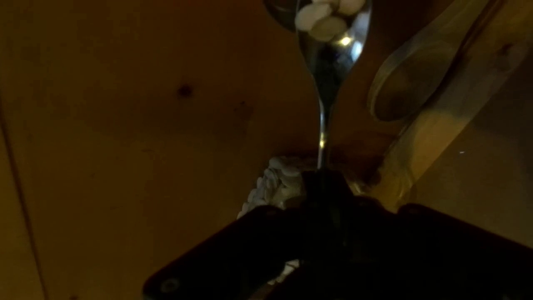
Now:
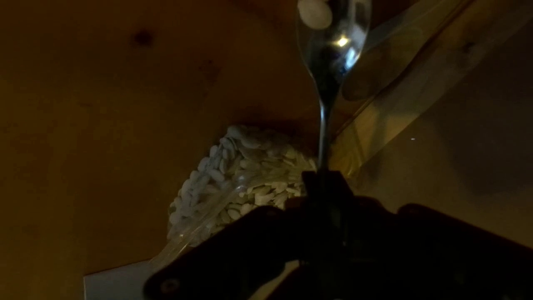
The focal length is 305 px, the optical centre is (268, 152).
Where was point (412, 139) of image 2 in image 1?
[461, 152]
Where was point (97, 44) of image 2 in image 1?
[150, 101]
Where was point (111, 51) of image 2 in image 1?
[161, 105]
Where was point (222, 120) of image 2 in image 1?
[263, 153]
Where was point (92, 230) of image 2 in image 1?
[164, 262]
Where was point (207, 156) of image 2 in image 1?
[255, 187]
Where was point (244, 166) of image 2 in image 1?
[285, 193]
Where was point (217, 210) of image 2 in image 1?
hidden
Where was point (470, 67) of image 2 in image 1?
[512, 70]
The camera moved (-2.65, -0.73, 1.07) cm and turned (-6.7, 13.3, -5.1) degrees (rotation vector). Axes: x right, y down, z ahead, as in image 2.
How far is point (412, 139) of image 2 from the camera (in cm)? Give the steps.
Same point in image 1: (461, 152)
Lens distortion: small
With the camera's turn undone = (461, 152) rotated by (6.7, -13.3, 5.1) degrees = (375, 130)
Shift in x = 375 − 412 = -37 px
Pixels from centre = 375 − 268 = 107 px
Depth = (focal length × move right − pixels from centre × move ahead) ÷ shift = (305 × (-2.65) − 107 × 1.07) ÷ (-37) = (-808.25 − 114.49) ÷ (-37) = -922.74 ÷ (-37) = 24.9 cm
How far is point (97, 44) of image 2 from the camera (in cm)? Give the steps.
Same point in image 1: (150, 101)
Lens distortion: small
With the camera's turn undone = (150, 101) rotated by (6.7, -13.3, 5.1) degrees = (61, 38)
Shift in x = 61 − 97 = -36 px
Pixels from centre = 61 − 268 = -207 px
Depth = (focal length × move right − pixels from centre × move ahead) ÷ shift = (305 × (-2.65) − (-207) × 1.07) ÷ (-36) = (-808.25 − (-221.49)) ÷ (-36) = -586.76 ÷ (-36) = 16.3 cm
